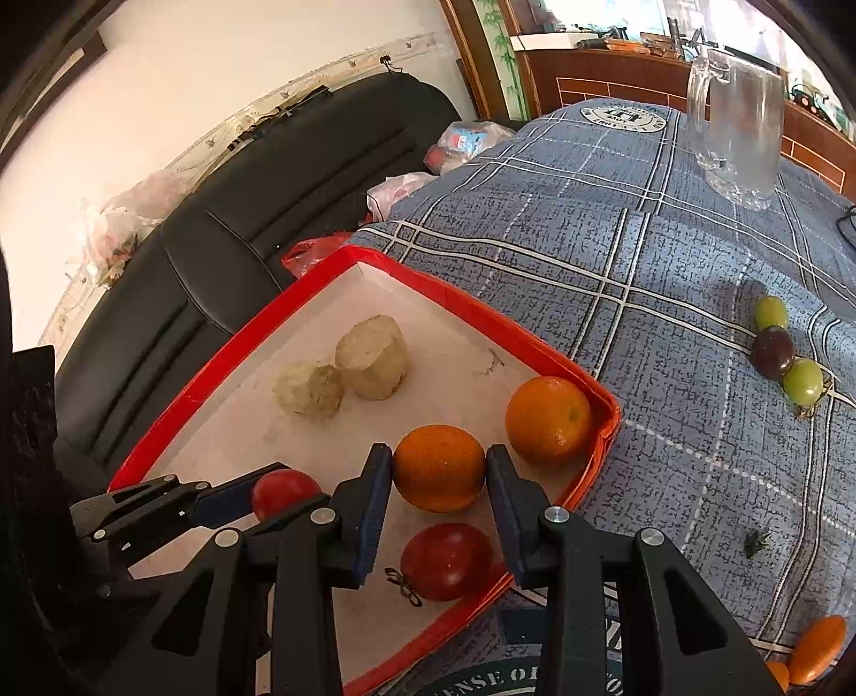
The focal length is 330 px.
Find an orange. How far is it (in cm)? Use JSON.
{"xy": [440, 467], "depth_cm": 10.9}
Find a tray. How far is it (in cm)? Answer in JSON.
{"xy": [471, 316], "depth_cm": 16.0}
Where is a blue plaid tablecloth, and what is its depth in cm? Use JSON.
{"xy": [616, 241], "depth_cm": 17.0}
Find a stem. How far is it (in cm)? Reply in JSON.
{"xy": [405, 585], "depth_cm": 9.8}
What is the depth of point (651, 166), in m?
0.23
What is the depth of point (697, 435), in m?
0.11
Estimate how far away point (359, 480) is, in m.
0.10
